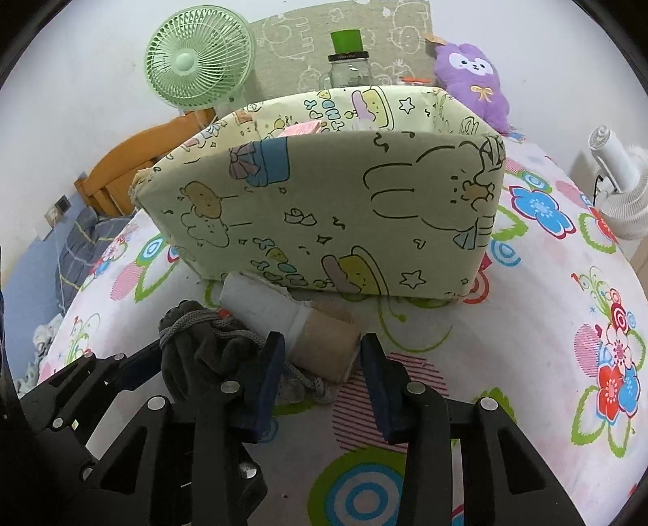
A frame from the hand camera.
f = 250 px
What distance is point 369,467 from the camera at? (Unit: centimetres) 8.9cm
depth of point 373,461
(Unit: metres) 0.090m
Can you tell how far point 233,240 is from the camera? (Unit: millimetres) 129mm
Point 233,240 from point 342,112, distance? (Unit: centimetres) 15.5cm
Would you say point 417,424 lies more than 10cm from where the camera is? No
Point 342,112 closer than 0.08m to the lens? No
